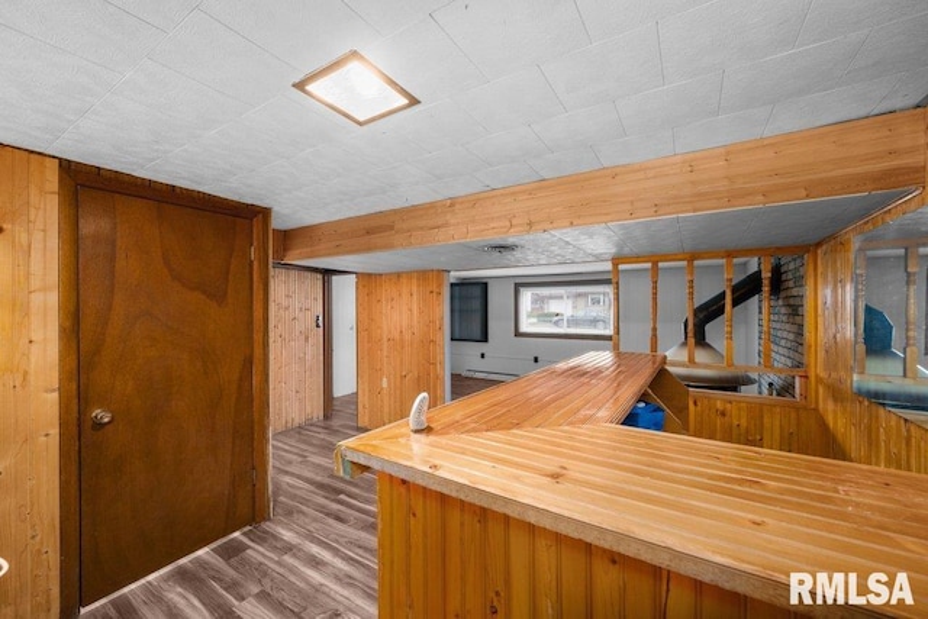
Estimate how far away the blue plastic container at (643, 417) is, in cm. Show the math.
Endpoints: (623, 420), (664, 428)
True span ~ 24.8 cm
Span in pixels = sqrt((664 - 623)**2 + (428 - 420)**2) = 42 px
Focal length ~ 380 px
Depth = focal length * true span / span in pixels = 380 * 24.8 / 42 = 224.4 cm
